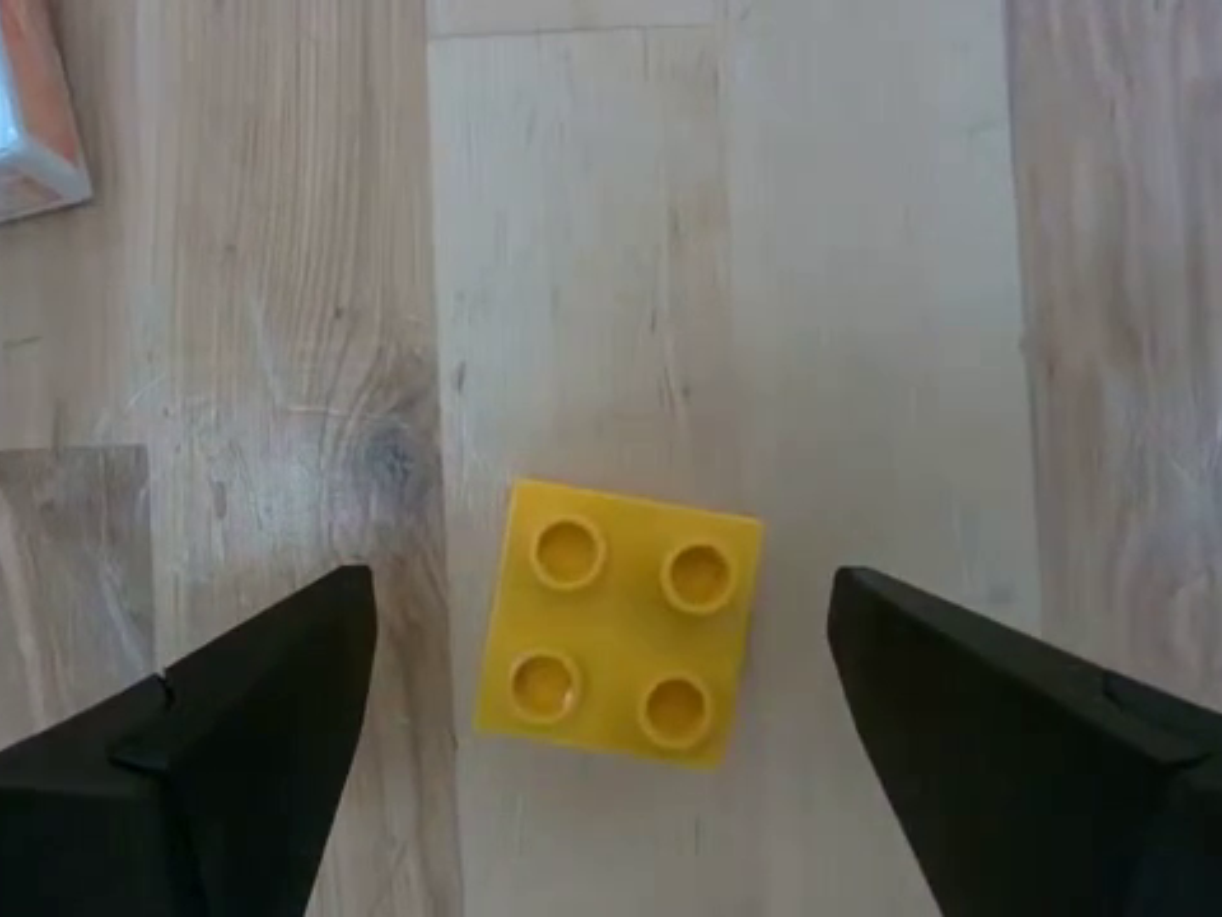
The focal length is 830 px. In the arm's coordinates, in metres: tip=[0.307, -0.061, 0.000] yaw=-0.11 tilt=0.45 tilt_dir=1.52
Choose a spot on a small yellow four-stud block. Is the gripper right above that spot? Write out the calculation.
Small yellow four-stud block: pixel (625, 625)
Where the gripper would land: (613, 610)
Error right in the image ~ 0.001 m
Error up in the image ~ -0.001 m
Image right, in the arm's axes = (cos(yaw), sin(yaw)) = (cos(-0.11), sin(-0.11)) = (0.994, -0.110)
Image up, in the arm's axes = (-sin(yaw), cos(yaw)) = (0.110, 0.994)
Move = error right * image right + error up * image up = 0.001 * (0.994, -0.110) + (-0.001) * (0.110, 0.994) = (0.001, -0.001) m
Goal = tip + move = (0.307, -0.061) + (0.001, -0.001) = (0.308, -0.062) m
Length of the move = sqrt(0.001**2 + (-0.001)**2) = 0.001 m
Lined up (within 0.02 m)? 0.001 < 0.02, so yes
